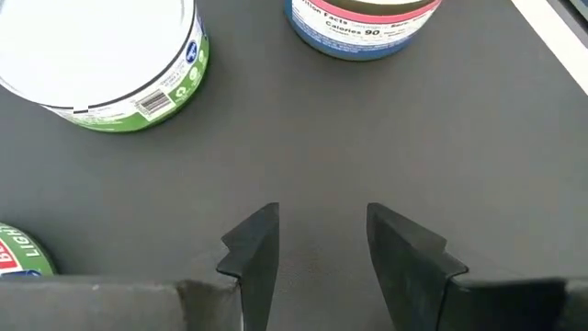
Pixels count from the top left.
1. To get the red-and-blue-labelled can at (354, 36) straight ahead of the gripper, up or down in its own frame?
Move the gripper up.
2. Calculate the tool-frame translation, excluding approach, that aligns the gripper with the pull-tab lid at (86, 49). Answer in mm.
It's 94 mm to the left and 60 mm up.
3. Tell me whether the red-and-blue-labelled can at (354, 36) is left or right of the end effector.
Right, no doubt.
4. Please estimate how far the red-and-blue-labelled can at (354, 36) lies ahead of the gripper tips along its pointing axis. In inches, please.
2.0 in from the fingertips.
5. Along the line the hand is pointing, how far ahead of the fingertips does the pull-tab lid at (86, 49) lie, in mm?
Approx. 30 mm.
